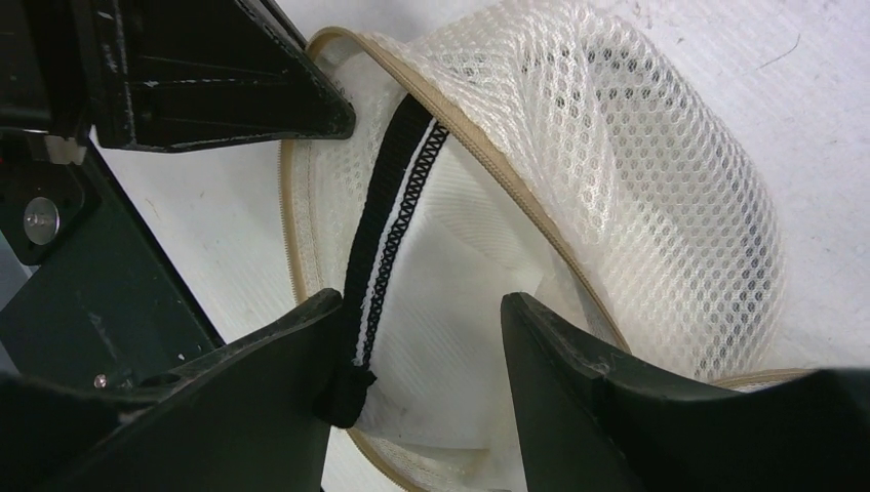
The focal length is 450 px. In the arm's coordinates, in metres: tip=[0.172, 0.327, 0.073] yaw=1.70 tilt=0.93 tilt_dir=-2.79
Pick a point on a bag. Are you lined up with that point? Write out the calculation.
Bag: pixel (539, 173)
Spot straight below the gripper: (463, 287)
Offset right in the picture ≈ 0.038 m
Offset up in the picture ≈ 0.039 m
Picture right, in the arm's axes = (cos(yaw), sin(yaw)) = (cos(1.70), sin(1.70)) = (-0.129, 0.992)
Picture up, in the arm's axes = (-sin(yaw), cos(yaw)) = (-0.992, -0.129)
Move = offset right × picture right + offset up × picture up = 0.038 × (-0.129, 0.992) + 0.039 × (-0.992, -0.129) = (-0.044, 0.033) m
Target = tip + move = (0.172, 0.327) + (-0.044, 0.033) = (0.128, 0.360) m
Length of the move = √((-0.044)² + 0.033²) = 0.055 m
Lined up (within 0.02 m)? 0.055 ≥ 0.02, so no
